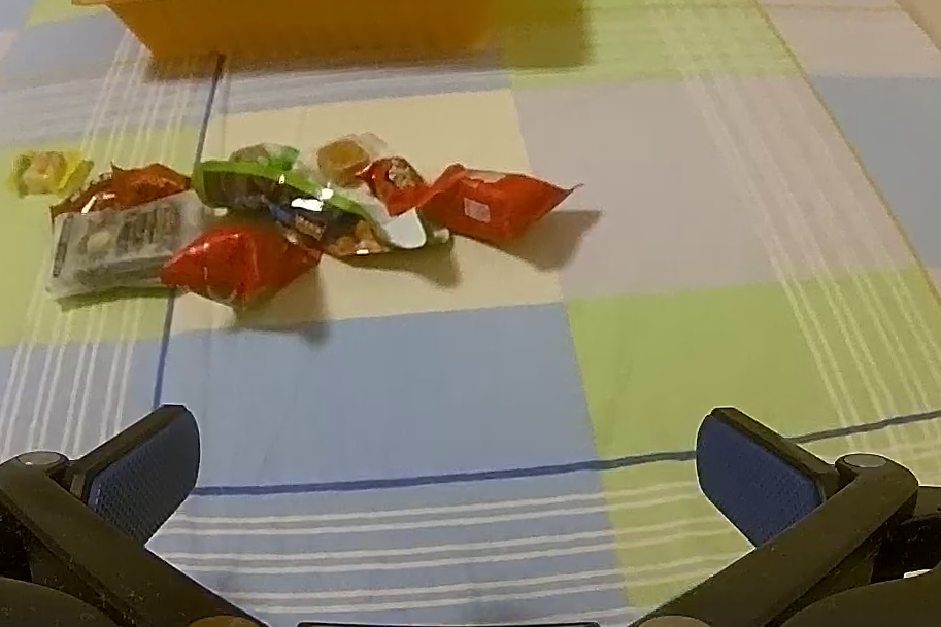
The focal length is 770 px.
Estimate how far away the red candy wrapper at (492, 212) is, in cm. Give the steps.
Real size ≈ 3.0 cm
Edge pixels: (485, 241), (503, 173)
Size in pixels = √((503 − 485)² + (241 − 173)²) = 70 px
Distance from the camera = focal length × real size / size in pixels = 770 × 3.0 / 70 = 33.0 cm
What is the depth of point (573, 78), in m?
0.421
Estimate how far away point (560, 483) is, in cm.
26.3
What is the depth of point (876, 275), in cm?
31.3
